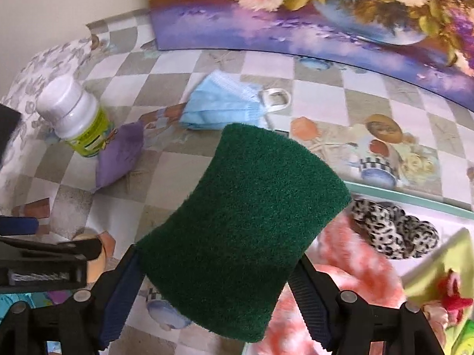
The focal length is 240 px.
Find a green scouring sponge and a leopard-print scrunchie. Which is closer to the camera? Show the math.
Green scouring sponge: at (239, 221), depth ≈ 10.2 cm
Leopard-print scrunchie: at (391, 225), depth ≈ 13.8 cm
Depths: 10.2 < 13.8
Closer: green scouring sponge
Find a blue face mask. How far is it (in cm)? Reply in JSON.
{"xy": [224, 101], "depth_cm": 23.4}
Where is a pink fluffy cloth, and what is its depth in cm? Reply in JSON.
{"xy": [356, 260], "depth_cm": 15.0}
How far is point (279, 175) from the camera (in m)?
0.106
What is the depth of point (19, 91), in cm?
40.0
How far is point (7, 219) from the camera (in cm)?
16.5
